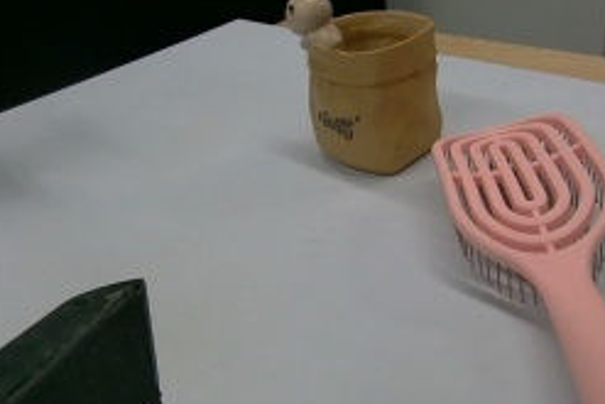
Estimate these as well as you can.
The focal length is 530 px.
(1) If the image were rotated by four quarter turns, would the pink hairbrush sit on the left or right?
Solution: Right.
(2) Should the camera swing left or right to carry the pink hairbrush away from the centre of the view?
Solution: Left.
